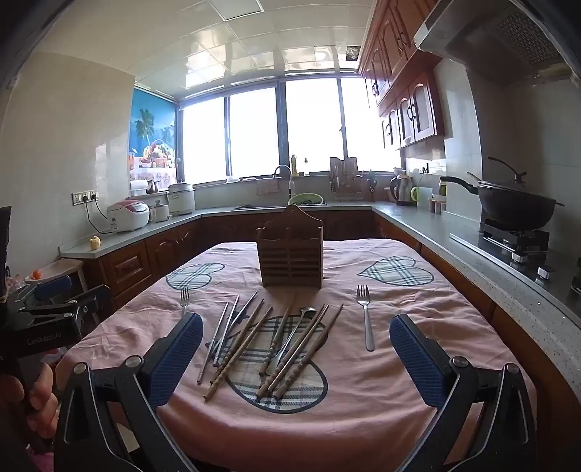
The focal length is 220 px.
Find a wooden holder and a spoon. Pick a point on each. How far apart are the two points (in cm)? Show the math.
Wooden holder: pixel (291, 251), depth: about 49.5 cm
Spoon: pixel (291, 340), depth: about 33.5 cm
Difference in the image plane: about 14.0 cm
Depth difference = 49.5 - 33.5 = 16.0 cm
Distance = sqrt(difference in the image plane^2 + depth difference^2) = sqrt(14.0^2 + 16.0^2) = 21.3 cm
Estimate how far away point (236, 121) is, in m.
2.257
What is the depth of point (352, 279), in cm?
53.7
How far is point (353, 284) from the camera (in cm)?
50.7
